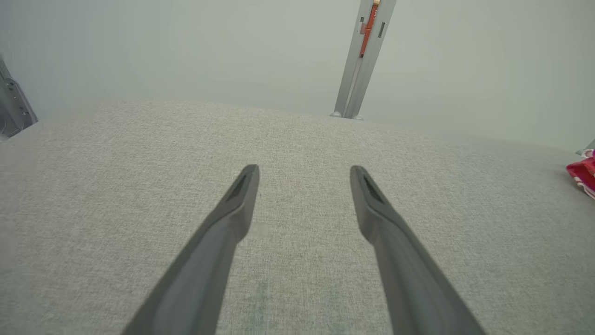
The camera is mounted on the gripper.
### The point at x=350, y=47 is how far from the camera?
Roughly 596mm

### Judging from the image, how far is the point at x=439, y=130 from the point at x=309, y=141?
Roughly 634mm

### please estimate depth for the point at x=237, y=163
Roughly 250mm

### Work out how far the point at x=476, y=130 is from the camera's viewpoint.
Roughly 745mm

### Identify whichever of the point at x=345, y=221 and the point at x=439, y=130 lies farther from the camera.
The point at x=439, y=130

